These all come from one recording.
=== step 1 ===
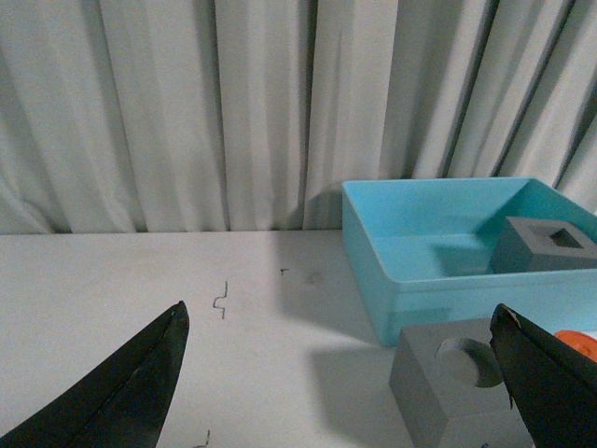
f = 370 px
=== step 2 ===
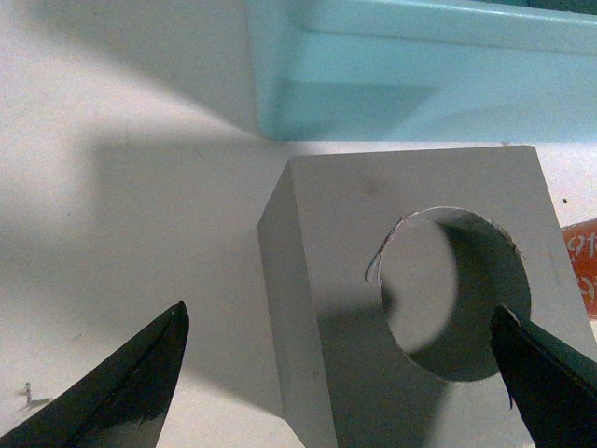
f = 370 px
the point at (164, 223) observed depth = 17.2cm
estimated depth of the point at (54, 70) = 17.8cm
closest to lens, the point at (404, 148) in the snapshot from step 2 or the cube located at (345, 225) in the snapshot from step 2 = the cube located at (345, 225) in the snapshot from step 2
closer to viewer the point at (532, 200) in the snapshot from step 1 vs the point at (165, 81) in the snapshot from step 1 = the point at (165, 81) in the snapshot from step 1
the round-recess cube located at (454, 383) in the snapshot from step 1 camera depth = 28.3cm
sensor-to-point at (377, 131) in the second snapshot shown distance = 18.5cm
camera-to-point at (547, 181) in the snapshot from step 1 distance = 61.4cm
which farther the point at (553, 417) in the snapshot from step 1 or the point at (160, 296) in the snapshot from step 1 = the point at (160, 296) in the snapshot from step 1
